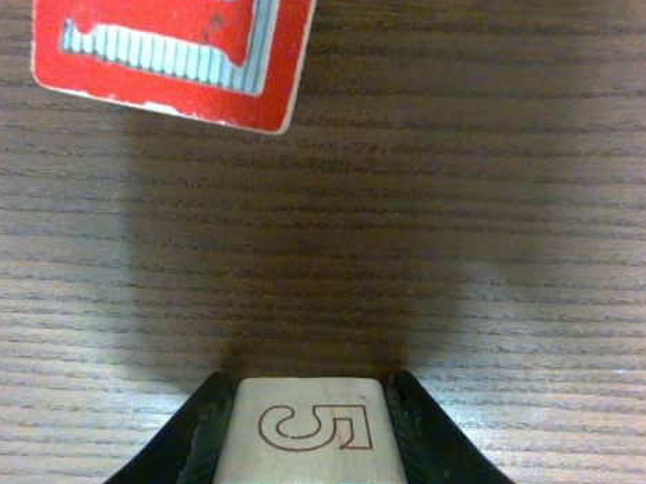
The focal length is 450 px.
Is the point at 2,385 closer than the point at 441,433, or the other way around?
the point at 441,433

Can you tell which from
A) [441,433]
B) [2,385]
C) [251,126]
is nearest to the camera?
[251,126]

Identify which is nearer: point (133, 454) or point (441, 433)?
point (441, 433)

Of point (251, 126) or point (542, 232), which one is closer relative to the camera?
point (251, 126)

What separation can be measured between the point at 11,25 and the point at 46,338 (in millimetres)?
58

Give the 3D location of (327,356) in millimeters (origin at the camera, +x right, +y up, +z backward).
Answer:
(1, -23, -93)

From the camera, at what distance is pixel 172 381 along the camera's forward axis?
0.094m

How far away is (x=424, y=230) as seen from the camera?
0.086 meters

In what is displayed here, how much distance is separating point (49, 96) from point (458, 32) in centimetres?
7.0

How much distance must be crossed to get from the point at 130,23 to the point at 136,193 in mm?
41

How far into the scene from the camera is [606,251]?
89 mm

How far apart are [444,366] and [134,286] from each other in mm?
65

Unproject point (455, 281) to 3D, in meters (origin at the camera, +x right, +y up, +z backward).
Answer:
(0.026, -0.008, -0.089)

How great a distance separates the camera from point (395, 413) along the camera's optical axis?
0.266 feet

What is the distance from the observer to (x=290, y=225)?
85mm

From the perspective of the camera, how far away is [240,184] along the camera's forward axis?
0.082 meters

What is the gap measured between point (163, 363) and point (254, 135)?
5.0 cm

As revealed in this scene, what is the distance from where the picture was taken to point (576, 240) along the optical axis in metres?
0.088

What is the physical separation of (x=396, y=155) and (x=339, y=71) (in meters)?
0.018

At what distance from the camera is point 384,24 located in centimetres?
7.5

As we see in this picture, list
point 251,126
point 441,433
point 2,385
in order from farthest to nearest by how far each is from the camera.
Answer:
point 2,385
point 441,433
point 251,126

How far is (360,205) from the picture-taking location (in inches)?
3.31

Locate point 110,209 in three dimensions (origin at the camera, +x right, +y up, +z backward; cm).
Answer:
(-3.9, 0.6, -8.2)
